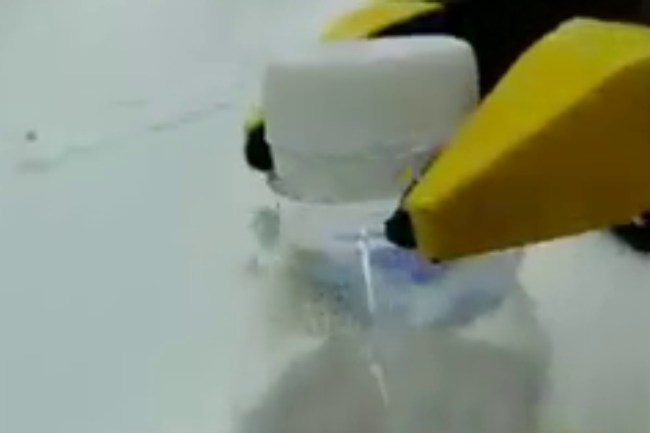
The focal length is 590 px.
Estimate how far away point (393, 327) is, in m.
0.08
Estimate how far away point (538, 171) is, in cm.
7.6
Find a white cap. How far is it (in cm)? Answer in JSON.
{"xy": [357, 110], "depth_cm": 7.8}
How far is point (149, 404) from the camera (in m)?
0.21
